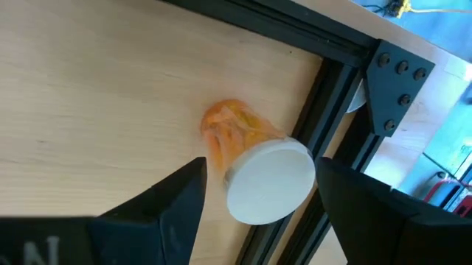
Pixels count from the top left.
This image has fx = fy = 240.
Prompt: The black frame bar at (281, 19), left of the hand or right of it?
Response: My answer: right.

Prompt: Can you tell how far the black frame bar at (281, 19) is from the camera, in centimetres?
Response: Roughly 12.4 cm.

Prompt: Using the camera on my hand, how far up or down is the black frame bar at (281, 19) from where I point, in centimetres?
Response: 6.7 cm up relative to the gripper axis.

